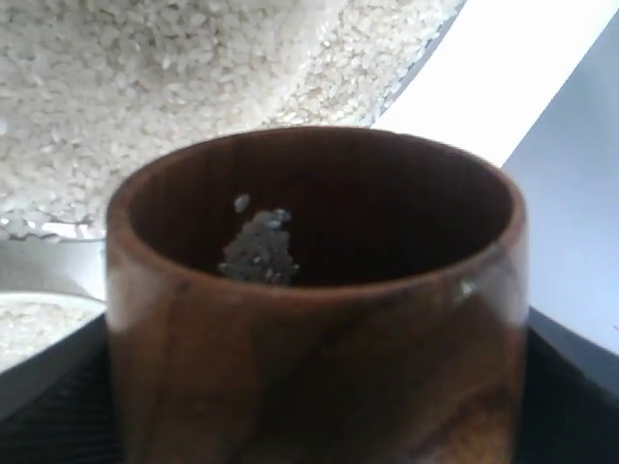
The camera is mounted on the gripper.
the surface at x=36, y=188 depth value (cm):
13.0
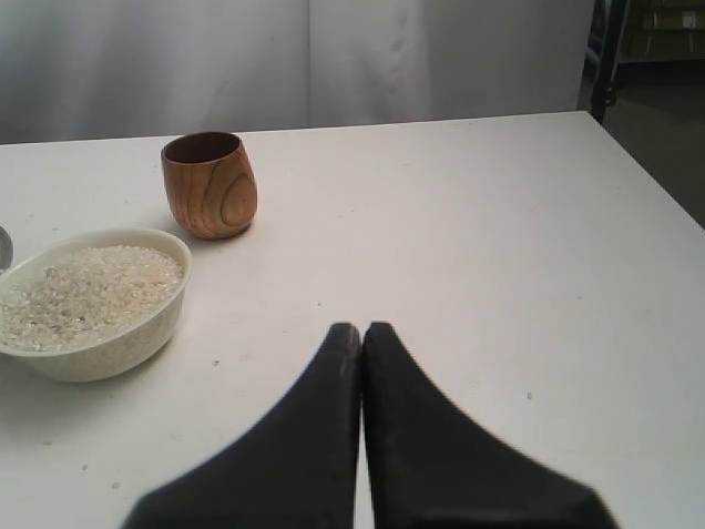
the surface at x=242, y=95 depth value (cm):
85.2
